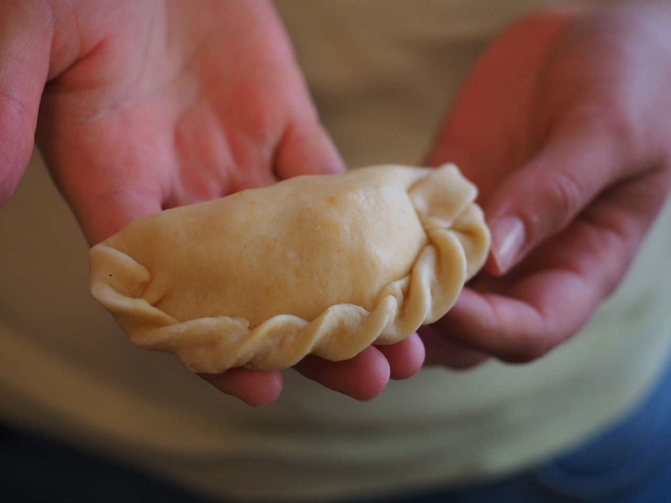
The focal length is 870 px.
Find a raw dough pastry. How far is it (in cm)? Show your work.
Location: (293, 266)
Edges: (100, 301), (486, 231)
Apparent span = √((486 - 100)² + (301 - 231)²) = 392 px
Real span ≈ 11.3 cm
Depth = focal length · real span / apparent span = 870 · 11.3 / 392 = 25.1 cm
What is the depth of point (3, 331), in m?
0.311
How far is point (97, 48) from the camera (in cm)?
28.6
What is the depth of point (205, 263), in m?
0.248
